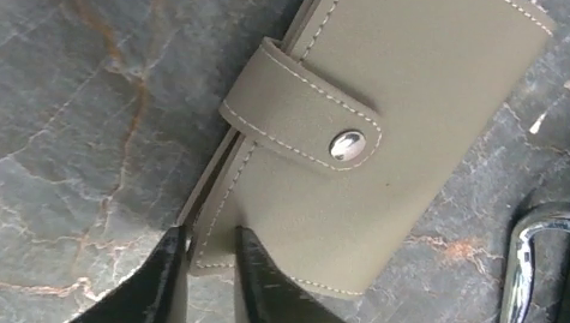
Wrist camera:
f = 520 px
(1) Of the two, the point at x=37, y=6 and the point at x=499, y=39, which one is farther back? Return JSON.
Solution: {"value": "point at x=499, y=39"}
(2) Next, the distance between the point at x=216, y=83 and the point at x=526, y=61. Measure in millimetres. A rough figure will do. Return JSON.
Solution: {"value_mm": 96}
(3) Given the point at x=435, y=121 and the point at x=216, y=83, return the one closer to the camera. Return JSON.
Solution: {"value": "point at x=216, y=83"}
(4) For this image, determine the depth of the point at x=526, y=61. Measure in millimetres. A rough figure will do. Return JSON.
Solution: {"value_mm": 167}
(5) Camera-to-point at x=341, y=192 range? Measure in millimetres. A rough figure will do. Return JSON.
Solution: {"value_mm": 157}
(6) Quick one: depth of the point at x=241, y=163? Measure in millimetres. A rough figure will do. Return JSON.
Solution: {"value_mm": 139}
